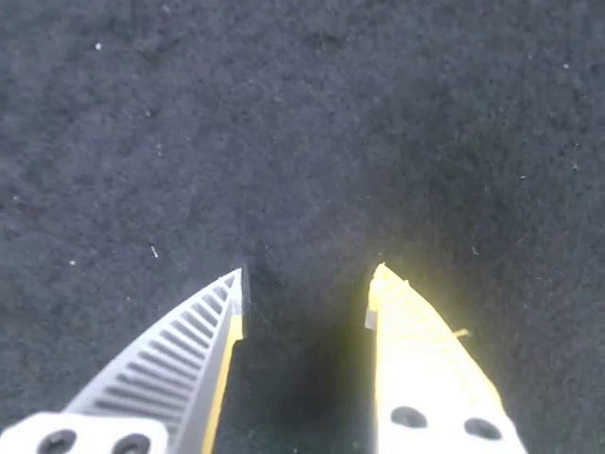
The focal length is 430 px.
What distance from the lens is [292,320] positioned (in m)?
0.126

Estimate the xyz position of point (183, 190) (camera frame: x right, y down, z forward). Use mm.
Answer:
(-29, -8, 114)

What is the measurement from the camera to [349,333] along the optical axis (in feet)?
0.423

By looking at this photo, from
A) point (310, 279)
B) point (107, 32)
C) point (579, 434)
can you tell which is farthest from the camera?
point (579, 434)

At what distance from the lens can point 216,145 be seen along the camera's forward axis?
11.3 cm

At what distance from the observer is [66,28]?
4.04 inches

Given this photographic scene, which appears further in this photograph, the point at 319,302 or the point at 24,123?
the point at 319,302

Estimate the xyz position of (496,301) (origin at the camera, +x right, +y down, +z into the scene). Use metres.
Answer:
(0.064, 0.025, 0.135)

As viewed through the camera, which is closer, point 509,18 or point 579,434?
point 509,18

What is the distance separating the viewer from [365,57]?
114mm

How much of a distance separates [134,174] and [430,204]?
0.271 feet

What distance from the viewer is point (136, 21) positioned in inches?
4.11

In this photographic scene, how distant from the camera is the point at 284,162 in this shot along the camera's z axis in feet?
0.382

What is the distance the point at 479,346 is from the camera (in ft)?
0.451

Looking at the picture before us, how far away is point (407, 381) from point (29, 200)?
0.327ft

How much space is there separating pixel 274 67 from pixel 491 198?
73mm

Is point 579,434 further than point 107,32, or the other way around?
point 579,434

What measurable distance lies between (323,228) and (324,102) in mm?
34

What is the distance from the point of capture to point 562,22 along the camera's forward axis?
12.1cm

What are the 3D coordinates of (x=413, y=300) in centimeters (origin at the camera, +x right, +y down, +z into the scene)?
(3.0, 2.0, 10.7)

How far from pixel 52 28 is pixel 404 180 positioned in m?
0.097

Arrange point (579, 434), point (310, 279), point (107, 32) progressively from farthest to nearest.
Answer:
point (579, 434) > point (310, 279) > point (107, 32)
